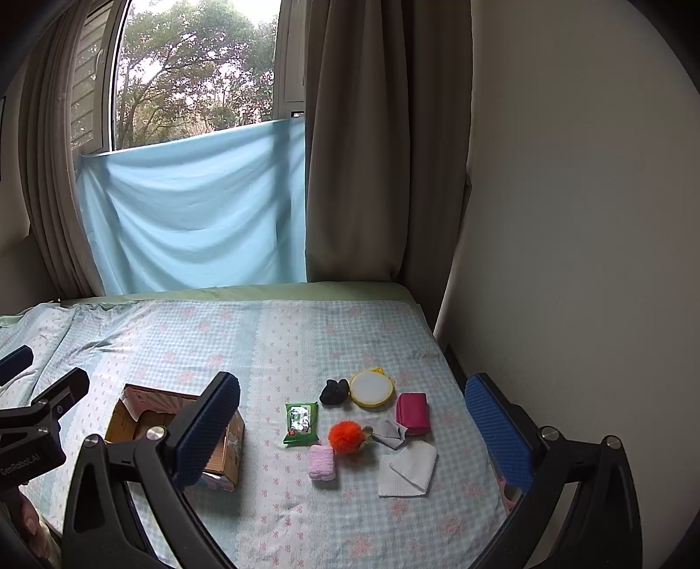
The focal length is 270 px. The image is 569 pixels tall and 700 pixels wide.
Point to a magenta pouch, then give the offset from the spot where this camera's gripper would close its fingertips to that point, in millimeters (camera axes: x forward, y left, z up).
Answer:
[411, 414], offset (418, -135, -216)

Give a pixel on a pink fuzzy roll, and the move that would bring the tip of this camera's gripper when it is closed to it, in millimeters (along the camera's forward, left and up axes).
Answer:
(322, 463), offset (327, 56, -284)

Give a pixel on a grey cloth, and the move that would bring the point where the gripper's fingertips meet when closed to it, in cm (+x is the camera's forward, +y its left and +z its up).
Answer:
(390, 433), offset (41.6, -8.8, -26.3)

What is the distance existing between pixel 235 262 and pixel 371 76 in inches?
38.23

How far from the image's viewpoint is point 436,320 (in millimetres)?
1139

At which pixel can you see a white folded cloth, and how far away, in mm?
[407, 469], 464 mm

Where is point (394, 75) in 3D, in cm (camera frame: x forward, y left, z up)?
(61.6, -13.9, 70.4)

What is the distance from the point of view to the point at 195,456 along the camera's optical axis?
2.71 inches

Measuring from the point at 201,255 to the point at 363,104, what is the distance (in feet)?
3.132

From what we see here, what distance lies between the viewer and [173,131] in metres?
0.801

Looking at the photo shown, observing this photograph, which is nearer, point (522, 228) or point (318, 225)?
point (522, 228)

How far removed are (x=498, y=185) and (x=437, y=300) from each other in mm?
545

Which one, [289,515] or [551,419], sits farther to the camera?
[551,419]

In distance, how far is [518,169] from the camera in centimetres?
55.6

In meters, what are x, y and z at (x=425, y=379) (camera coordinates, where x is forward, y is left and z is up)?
(0.674, -0.200, -0.210)

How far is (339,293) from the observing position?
3.234ft

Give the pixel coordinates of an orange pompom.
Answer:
(347,438)

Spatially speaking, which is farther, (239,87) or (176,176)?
(176,176)

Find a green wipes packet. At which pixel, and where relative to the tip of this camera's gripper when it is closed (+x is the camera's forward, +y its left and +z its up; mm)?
(300,423), offset (409, 110, -232)

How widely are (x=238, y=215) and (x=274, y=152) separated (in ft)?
1.027

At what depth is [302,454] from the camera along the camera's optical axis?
50.3cm

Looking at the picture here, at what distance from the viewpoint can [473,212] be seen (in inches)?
32.09

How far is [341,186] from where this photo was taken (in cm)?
84.5
